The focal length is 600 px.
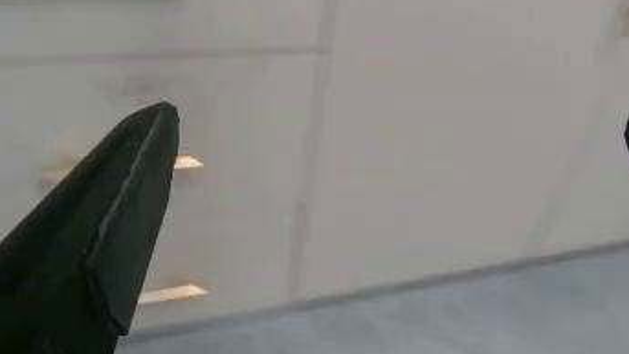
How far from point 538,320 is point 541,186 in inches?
11.62

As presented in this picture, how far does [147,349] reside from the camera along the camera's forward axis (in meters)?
0.950

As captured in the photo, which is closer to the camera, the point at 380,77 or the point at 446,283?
the point at 380,77

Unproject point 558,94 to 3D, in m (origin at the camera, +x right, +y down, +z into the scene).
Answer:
(0.308, -0.104, 0.727)

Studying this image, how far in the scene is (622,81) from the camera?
2.416ft

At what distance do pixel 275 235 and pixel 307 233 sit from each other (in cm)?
4.2

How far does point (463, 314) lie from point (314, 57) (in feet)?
2.046

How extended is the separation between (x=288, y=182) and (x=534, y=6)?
1.118 ft

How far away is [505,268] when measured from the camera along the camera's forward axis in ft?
3.624

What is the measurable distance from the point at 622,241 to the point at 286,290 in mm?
655

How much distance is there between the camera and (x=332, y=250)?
0.835 m

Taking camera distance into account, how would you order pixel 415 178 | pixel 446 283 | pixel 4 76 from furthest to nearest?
pixel 446 283, pixel 415 178, pixel 4 76

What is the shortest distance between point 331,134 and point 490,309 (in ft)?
1.810

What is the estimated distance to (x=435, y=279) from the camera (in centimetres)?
106.8

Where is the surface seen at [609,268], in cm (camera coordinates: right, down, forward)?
(56.9, 17.8, 112.3)

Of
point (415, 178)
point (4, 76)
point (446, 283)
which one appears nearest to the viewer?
point (4, 76)

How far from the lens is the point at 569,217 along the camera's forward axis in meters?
0.968

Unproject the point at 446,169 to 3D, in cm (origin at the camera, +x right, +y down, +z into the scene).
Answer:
(17.5, -1.0, 78.2)

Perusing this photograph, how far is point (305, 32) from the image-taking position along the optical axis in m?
0.571

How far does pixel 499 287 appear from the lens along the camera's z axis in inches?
42.35

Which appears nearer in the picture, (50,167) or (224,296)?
(50,167)

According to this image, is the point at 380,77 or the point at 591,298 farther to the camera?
the point at 591,298

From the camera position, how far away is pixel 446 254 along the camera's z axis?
93.7 centimetres
